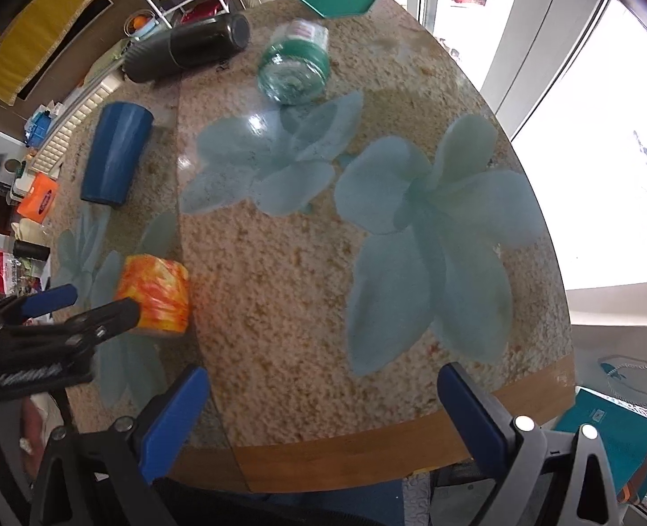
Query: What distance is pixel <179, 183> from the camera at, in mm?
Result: Around 250 millimetres.
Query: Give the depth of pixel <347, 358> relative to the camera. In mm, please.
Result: Around 197 millimetres.
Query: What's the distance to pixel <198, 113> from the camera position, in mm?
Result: Around 264 millimetres.
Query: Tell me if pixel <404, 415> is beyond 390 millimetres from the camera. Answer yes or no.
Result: No.
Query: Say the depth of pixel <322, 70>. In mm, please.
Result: Around 194 millimetres.
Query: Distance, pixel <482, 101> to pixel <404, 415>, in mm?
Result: Around 307 millimetres.
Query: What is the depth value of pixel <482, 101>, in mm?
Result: Around 212 millimetres.
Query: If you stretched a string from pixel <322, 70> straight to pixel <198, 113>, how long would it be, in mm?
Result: Around 161 millimetres.
